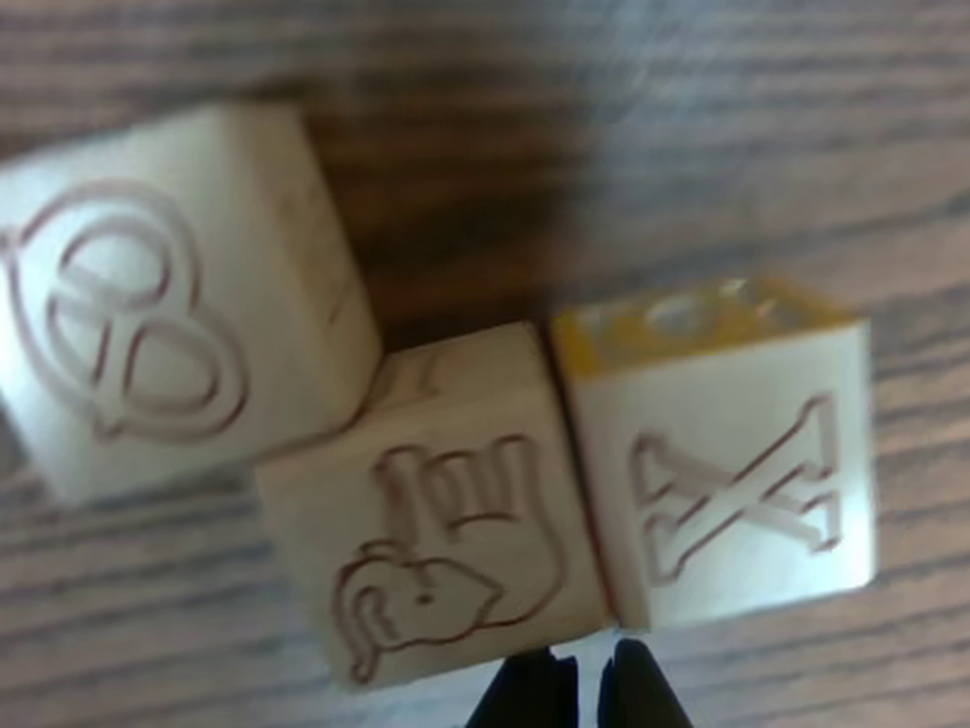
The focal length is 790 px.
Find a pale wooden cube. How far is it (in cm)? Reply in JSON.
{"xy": [134, 255], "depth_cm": 6.9}
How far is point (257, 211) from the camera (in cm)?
7.1
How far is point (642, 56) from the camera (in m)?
0.096
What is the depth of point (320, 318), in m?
0.078
